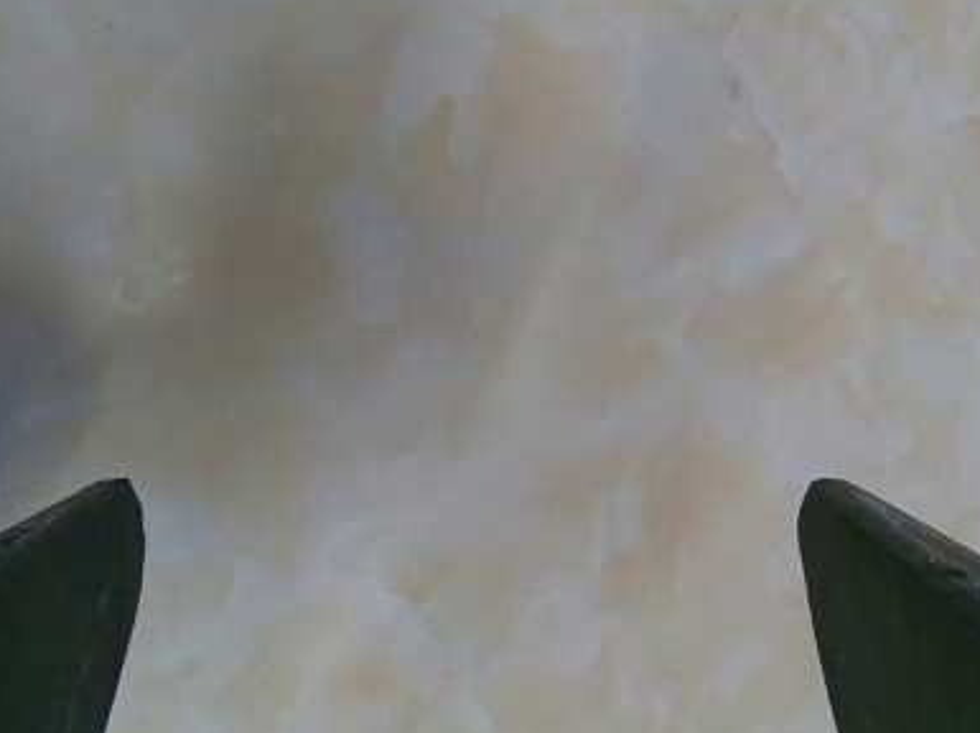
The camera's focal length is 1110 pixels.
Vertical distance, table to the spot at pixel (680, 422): 0 inches.
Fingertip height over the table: 2 inches.
